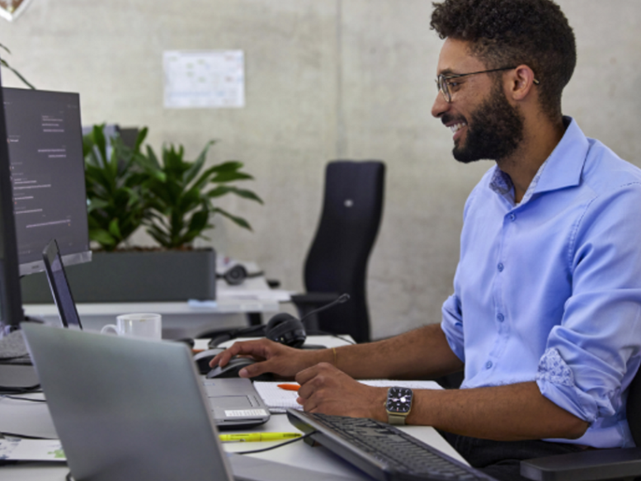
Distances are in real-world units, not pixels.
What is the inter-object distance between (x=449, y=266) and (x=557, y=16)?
3.37 metres

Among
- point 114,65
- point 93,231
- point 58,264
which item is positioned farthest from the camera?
point 114,65

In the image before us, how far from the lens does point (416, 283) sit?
474 cm

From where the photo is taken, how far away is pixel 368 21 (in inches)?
181

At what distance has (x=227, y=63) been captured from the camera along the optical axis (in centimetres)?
453

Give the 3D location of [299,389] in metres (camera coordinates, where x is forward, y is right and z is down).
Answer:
(1.22, -0.03, 0.23)

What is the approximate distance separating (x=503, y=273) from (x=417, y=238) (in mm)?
3335

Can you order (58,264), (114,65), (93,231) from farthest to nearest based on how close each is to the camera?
(114,65) > (93,231) > (58,264)

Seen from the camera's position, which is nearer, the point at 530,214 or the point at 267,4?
the point at 530,214

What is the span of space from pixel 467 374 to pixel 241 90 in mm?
3327

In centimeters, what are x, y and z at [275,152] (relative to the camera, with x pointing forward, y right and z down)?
(461, -27, -52)

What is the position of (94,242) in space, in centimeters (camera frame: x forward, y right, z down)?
(259, -74, 1)

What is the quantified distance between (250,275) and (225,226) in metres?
1.10

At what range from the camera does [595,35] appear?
465cm

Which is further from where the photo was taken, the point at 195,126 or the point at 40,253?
the point at 195,126

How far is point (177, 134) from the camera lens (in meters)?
4.54

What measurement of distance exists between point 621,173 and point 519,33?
0.33m

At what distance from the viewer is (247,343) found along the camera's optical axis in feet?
4.84

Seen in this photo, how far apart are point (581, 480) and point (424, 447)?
192 millimetres

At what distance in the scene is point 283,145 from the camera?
4611mm

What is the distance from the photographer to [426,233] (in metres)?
4.72

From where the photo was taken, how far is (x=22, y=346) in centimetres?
172
